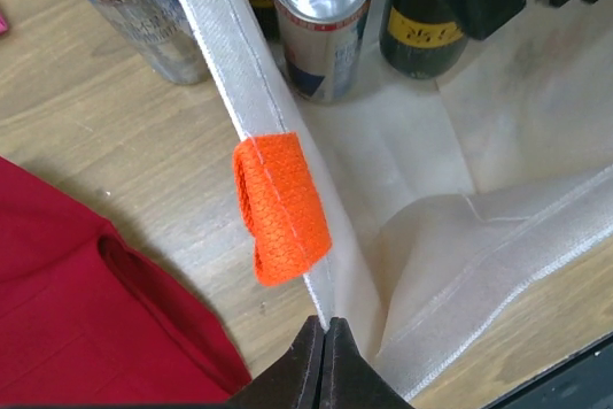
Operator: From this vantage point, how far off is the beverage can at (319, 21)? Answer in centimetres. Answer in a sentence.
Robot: From the viewpoint of this photo, the beverage can at (319, 21) is 22.0 centimetres away.
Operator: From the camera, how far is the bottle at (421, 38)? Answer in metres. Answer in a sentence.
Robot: The range from the camera to the bottle at (421, 38) is 0.259 metres.
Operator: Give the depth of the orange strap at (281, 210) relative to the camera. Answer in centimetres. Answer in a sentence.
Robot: Measured from the camera, the orange strap at (281, 210) is 12.5 centimetres away.
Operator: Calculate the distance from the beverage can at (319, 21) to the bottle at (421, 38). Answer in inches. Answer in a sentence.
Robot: Between the beverage can at (319, 21) and the bottle at (421, 38), the distance is 2.8 inches.
